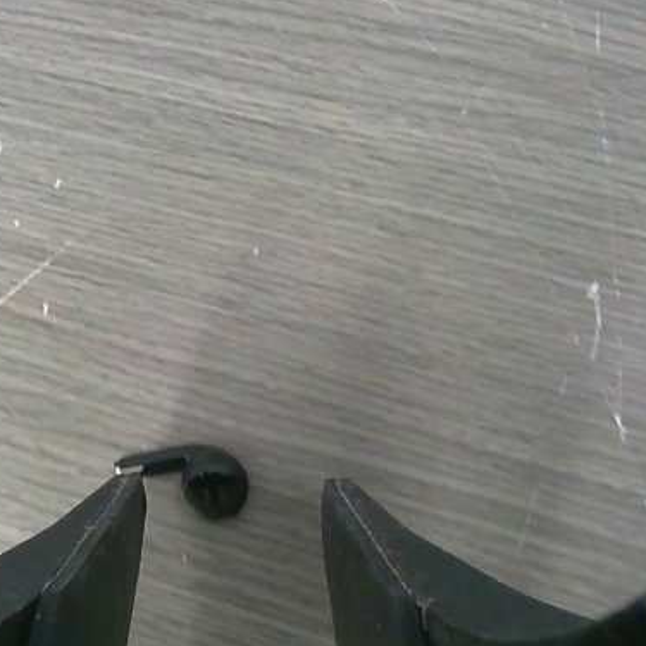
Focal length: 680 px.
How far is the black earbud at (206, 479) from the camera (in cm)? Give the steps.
Physical size: about 2.6 cm
Edges: (149, 451), (245, 499)
Size in pixels = sqrt((245 - 149)^2 + (499 - 451)^2) = 107 px
Distance = focal length * physical size / size in pixels = 680 * 2.6 / 107 = 16.5 cm
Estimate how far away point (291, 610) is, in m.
0.16
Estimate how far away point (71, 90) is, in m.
0.18
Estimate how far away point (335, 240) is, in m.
0.17
